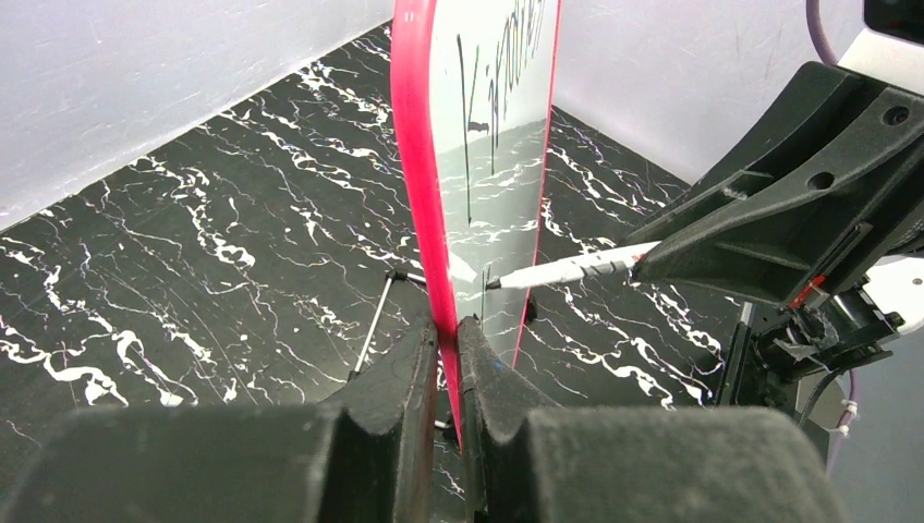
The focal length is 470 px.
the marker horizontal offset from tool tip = Right by 7.3 cm
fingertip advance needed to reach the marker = 5.2 cm
